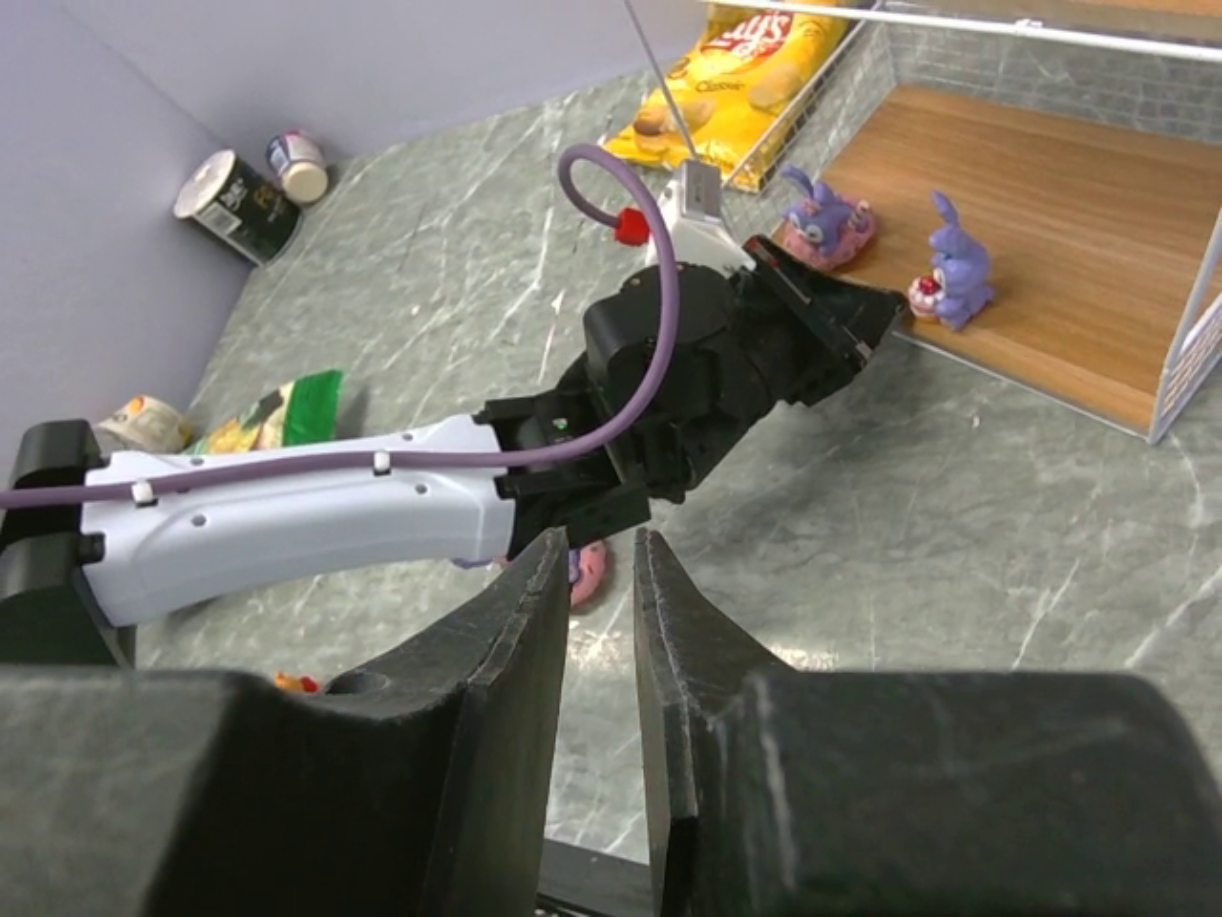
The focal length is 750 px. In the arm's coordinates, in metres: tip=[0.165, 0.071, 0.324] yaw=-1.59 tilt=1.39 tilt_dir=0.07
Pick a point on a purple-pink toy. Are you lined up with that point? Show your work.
Purple-pink toy: pixel (951, 295)
Where the gripper would land, going straight down: (890, 745)
Error right in the image ≈ 0.082 m
Error up in the image ≈ 0.245 m
Image right, in the arm's axes = (cos(yaw), sin(yaw)) = (cos(-1.59), sin(-1.59)) = (-0.019, -1.000)
Image up, in the arm's axes = (-sin(yaw), cos(yaw)) = (1.000, -0.019)
Move = error right × image right + error up × image up = 0.082 × (-0.019, -1.000) + 0.245 × (1.000, -0.019) = (0.243, -0.087) m
Target = tip + move = (0.165, 0.071) + (0.243, -0.087) = (0.408, -0.016) m
Length of the move = √(0.243² + (-0.087)²) = 0.258 m
Lined up (within 0.02 m)? 0.258 ≥ 0.02, so no
